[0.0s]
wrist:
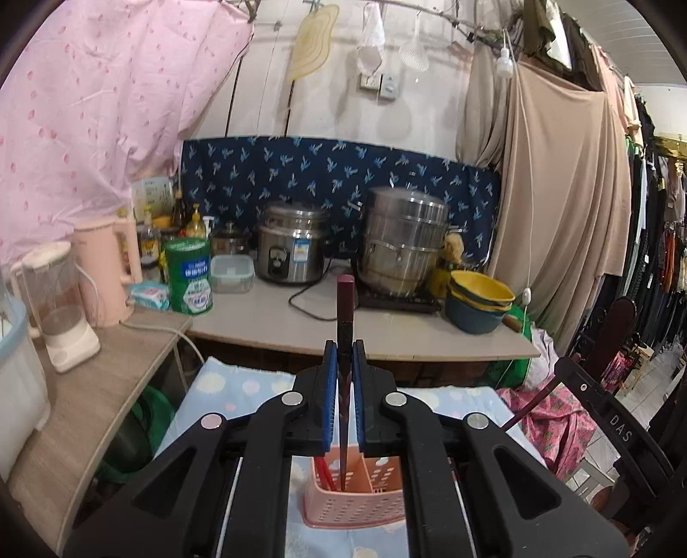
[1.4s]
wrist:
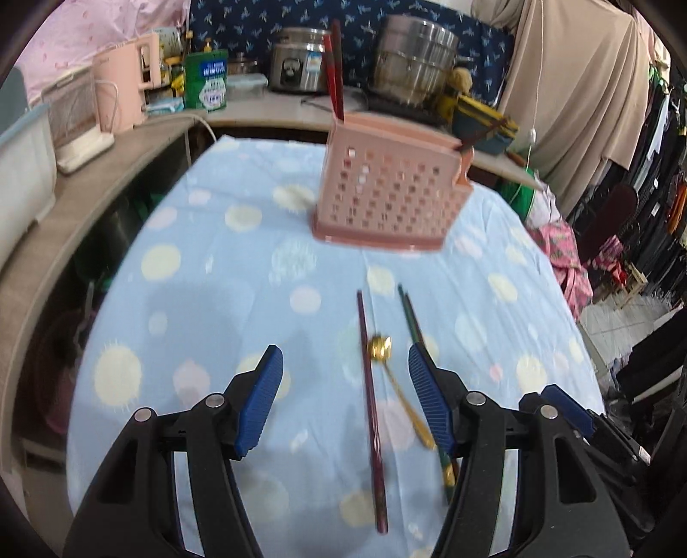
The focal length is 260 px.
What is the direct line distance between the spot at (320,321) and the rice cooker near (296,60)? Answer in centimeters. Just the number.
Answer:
83.7
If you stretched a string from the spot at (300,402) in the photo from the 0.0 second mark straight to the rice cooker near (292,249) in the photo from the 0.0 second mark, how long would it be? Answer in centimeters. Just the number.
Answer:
76.1
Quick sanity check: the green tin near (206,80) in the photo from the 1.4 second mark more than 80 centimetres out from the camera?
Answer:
No
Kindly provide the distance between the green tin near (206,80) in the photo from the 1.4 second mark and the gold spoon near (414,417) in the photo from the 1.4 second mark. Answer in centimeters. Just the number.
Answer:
79.2
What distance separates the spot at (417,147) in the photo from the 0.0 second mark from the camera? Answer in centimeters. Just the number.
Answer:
108.0
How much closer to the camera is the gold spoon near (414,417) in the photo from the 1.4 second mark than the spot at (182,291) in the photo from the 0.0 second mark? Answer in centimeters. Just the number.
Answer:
37.0
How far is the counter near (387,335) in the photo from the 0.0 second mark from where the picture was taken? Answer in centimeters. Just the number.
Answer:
69.4
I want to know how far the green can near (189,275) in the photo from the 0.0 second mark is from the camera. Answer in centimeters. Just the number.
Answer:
56.7
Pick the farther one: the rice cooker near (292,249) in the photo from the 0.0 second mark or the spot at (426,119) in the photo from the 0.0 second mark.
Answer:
spot at (426,119) in the photo from the 0.0 second mark
